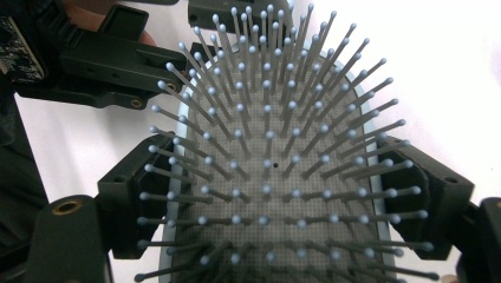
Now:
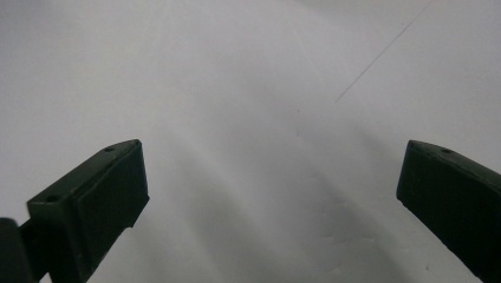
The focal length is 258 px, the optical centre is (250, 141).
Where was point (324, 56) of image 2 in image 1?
out of view
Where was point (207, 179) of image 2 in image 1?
out of view
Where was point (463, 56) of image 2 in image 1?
out of view
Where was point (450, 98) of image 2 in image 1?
out of view
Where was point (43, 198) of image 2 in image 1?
on the gripper
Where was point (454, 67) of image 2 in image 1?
out of view
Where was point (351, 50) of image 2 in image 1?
out of view
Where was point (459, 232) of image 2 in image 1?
on the gripper
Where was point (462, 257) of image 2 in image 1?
on the gripper
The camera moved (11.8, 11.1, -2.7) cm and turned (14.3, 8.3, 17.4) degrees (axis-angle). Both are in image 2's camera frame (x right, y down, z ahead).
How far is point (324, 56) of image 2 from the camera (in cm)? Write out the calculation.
In image 1: out of view, so can't triangulate
Estimated depth: about 14.8 cm
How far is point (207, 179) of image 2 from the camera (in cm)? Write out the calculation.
In image 1: out of view, so can't triangulate
Estimated depth: about 12.5 cm
